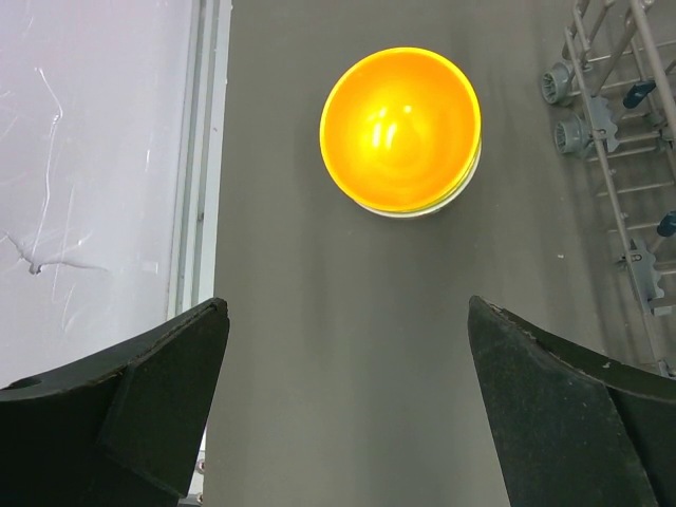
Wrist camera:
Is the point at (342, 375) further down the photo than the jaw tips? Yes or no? yes
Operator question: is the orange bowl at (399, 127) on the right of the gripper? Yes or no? yes
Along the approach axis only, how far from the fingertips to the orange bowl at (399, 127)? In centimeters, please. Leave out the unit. 19.2
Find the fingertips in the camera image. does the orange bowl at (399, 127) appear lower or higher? higher
